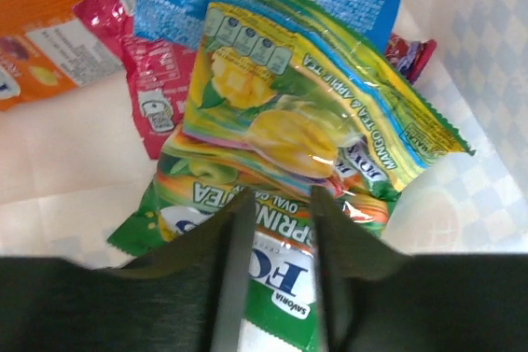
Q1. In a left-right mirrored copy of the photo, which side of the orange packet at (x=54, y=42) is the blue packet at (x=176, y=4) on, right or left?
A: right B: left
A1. B: left

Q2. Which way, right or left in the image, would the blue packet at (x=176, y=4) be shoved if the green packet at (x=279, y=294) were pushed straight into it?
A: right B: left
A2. B: left

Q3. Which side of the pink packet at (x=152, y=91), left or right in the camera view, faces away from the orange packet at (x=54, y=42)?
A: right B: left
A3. A: right

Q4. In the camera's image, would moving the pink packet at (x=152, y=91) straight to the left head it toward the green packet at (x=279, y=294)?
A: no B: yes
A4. A: no

